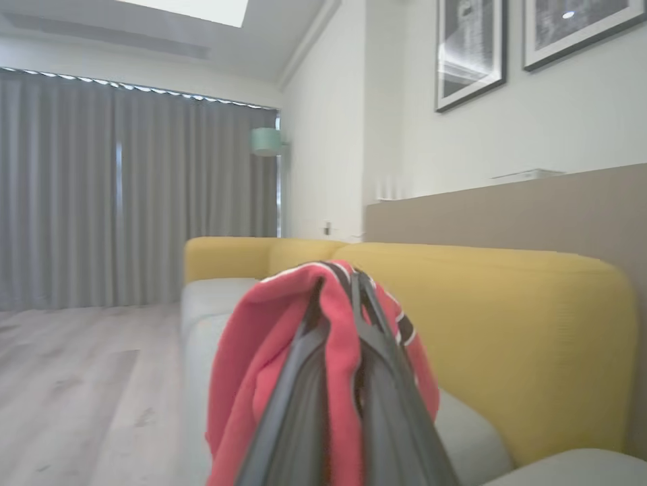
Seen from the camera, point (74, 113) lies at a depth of 2.98m.
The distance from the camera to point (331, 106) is 2.34m.
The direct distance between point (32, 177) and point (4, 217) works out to 0.40m.
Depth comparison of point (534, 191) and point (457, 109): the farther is point (457, 109).
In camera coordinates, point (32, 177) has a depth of 2.88m.
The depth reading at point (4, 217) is 2.80m.
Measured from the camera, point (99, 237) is 3.06m away.
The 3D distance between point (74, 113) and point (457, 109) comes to 3.20m.
